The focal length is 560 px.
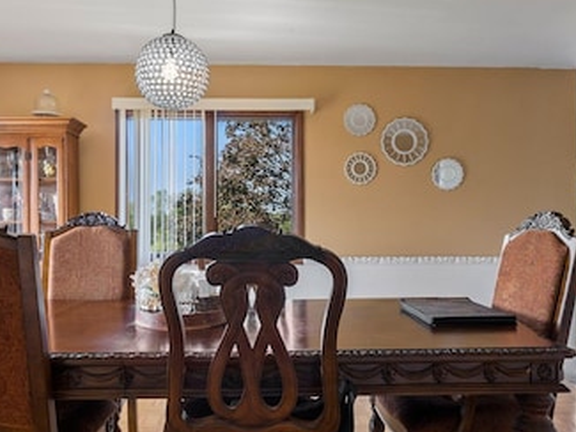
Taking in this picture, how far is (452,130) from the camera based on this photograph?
4.39 m

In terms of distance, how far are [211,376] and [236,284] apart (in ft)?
0.79

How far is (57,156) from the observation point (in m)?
3.78

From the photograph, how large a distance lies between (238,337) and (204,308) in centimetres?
54

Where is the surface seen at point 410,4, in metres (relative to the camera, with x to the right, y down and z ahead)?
(0.66, -1.16, 3.12)

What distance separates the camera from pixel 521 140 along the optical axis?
444 cm

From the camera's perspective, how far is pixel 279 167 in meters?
4.29

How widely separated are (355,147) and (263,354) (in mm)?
3172

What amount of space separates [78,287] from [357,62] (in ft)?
8.97

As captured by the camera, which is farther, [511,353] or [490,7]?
[490,7]

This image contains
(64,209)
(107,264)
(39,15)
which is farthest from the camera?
(64,209)

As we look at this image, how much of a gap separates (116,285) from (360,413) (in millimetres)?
1662

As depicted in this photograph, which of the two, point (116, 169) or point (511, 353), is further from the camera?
point (116, 169)

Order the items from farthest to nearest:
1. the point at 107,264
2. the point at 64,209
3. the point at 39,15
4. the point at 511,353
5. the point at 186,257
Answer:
the point at 64,209, the point at 39,15, the point at 107,264, the point at 511,353, the point at 186,257

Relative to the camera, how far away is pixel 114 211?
4.12 m

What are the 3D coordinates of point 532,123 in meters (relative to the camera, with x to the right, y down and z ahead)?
(1.87, -0.71, 4.45)

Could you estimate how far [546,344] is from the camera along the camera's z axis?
4.92 feet

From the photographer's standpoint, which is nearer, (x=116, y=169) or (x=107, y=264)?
(x=107, y=264)

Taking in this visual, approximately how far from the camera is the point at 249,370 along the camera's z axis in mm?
1312

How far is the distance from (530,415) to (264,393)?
2.34ft

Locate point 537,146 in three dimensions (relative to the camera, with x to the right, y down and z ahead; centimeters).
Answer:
(191, -54, 445)

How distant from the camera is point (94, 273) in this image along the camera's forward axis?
95.6 inches

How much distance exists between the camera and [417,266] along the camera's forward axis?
4299mm
